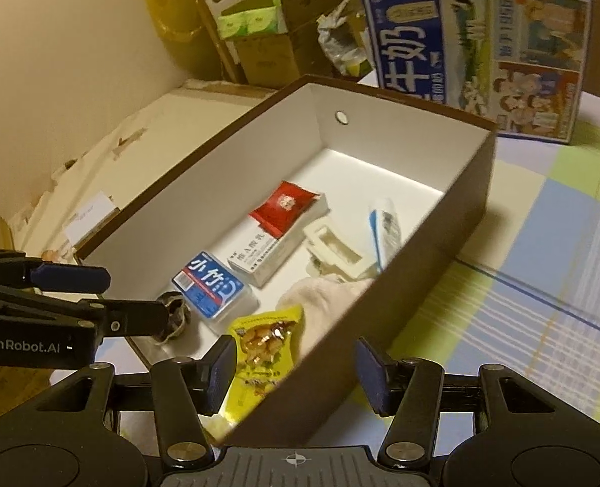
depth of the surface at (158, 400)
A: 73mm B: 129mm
A
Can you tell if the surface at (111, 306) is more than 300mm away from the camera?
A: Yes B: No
B
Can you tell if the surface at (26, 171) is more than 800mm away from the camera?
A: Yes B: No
A
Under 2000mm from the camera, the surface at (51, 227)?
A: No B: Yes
B
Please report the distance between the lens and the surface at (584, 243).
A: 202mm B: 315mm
B
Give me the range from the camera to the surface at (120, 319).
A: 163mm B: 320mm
A
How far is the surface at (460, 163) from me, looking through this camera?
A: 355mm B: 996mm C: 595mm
A
